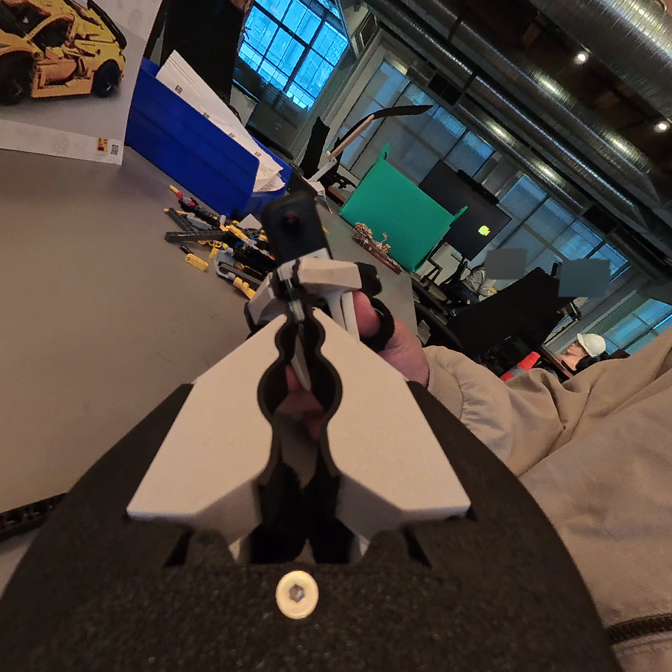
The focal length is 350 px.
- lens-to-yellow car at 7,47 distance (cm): 26.9
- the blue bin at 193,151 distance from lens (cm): 51.0
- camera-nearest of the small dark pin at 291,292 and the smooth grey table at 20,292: small dark pin
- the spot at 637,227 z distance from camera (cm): 521.4
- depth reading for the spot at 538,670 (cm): 4.4
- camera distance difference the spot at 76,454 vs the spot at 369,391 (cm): 6.1
